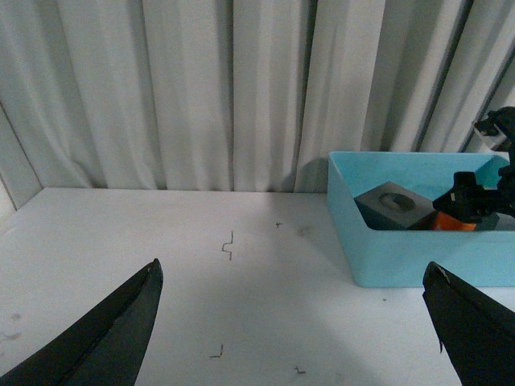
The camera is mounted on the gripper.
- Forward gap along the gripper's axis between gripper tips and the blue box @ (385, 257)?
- 9.1 in.
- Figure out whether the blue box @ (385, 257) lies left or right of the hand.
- Right.
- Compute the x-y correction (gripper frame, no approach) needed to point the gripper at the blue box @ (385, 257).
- 5.9 in right / 7.7 in down.
